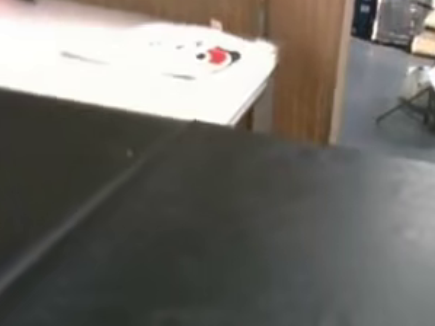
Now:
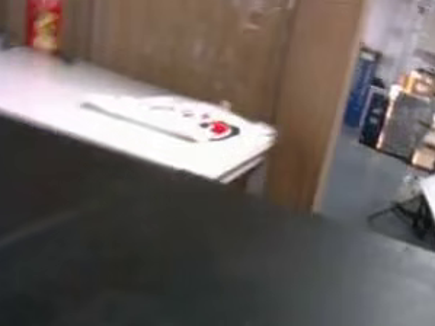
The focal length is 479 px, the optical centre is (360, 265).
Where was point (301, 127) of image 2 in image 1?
[303, 35]
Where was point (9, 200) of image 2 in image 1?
[17, 201]
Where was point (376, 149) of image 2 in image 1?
[371, 40]
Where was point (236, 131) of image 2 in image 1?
[236, 56]
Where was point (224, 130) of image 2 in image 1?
[224, 57]
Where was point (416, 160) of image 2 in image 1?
[417, 47]
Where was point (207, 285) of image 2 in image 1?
[265, 271]
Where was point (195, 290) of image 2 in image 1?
[254, 279]
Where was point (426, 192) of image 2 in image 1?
out of view
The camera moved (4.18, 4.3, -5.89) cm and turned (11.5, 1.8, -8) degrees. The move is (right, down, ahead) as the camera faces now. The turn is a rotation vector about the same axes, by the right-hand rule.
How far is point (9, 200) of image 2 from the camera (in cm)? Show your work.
In image 1: (17, 201)
Lens distortion: small
With the camera's turn undone = (17, 201) rotated by (-11.5, -1.8, 8) degrees = (5, 248)
Disparity in y = 248 - 200 = 48 px
Pixels from centre = 248 - 265 = -17 px
Depth = (focal length * move down - pixels from centre * move ahead) / disparity = (479 * 4.3 - (-17) * (-5.89)) / 48 = (2059.7 - 100.13) / 48 = 1959.57 / 48 = 40.8 cm
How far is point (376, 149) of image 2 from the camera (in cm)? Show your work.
In image 1: (371, 40)
Lens distortion: small
With the camera's turn undone = (371, 40) rotated by (-11.5, -1.8, 8) degrees = (378, 151)
Disparity in x = 378 - 376 = 2 px, too small to triangulate
Depth ~ 632.9 cm
